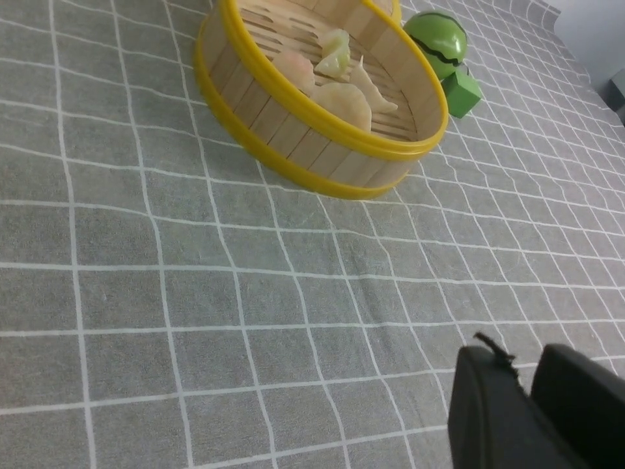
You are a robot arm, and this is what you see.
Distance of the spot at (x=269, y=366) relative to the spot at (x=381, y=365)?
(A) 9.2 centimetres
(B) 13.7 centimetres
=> (A)
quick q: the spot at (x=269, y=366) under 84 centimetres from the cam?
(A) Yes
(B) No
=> (A)
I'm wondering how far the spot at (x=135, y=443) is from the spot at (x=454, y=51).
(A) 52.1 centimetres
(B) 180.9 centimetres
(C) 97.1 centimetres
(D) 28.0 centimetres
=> (A)
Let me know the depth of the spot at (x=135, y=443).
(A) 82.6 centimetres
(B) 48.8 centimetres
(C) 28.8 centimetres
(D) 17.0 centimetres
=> (C)
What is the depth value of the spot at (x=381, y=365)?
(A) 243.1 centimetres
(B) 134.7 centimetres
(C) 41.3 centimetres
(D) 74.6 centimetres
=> (C)
